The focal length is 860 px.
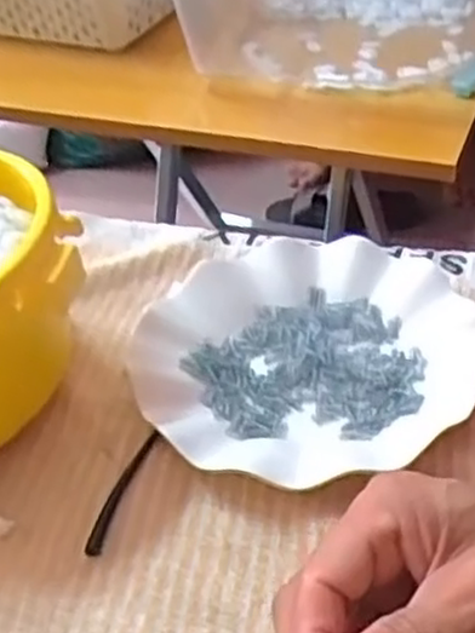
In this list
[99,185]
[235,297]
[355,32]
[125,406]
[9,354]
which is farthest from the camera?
[99,185]

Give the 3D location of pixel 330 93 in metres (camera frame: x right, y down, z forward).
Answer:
(0.079, -0.185, 0.726)

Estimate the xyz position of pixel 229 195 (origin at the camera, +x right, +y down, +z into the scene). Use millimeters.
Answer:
(-10, -203, 1482)

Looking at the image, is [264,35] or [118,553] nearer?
[118,553]

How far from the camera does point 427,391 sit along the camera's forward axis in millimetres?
433

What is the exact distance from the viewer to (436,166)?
2.136 ft

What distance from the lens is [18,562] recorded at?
1.305ft

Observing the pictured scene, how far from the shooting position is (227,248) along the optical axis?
56.6 cm

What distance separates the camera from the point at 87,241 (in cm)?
57.9

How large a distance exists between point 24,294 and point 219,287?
0.141 metres

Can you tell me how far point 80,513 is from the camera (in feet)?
1.362

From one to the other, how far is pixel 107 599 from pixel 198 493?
65 millimetres

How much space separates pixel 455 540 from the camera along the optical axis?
0.290 meters

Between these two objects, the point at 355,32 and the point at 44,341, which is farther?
the point at 355,32

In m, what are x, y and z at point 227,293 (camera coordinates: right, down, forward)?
(-0.005, -0.013, 0.506)

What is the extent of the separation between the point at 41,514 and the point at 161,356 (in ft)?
0.345

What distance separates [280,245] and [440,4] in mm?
436

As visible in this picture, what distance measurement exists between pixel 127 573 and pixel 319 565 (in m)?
0.126

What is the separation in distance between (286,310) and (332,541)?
22.5 cm

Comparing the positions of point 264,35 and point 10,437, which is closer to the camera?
point 10,437

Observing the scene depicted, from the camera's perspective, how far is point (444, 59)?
75.9 centimetres

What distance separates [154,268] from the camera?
553 millimetres

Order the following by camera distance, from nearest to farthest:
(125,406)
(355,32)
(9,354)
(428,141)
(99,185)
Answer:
(9,354) → (125,406) → (428,141) → (355,32) → (99,185)
